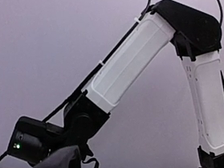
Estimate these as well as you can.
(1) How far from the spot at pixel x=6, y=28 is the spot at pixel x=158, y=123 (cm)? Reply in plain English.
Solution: In the real scene, the spot at pixel x=158, y=123 and the spot at pixel x=6, y=28 are separated by 55 cm, point to point.
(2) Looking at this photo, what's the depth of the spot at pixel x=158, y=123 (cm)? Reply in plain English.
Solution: The distance between the lens and the spot at pixel x=158, y=123 is 78 cm.
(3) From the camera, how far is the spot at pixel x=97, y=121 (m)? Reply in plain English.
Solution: Relative to the camera, the spot at pixel x=97, y=121 sits at a depth of 0.44 m.
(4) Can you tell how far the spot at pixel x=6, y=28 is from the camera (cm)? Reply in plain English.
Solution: The spot at pixel x=6, y=28 sits 85 cm from the camera.
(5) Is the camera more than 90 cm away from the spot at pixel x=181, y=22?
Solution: no
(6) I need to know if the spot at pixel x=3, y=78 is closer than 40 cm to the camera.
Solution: no
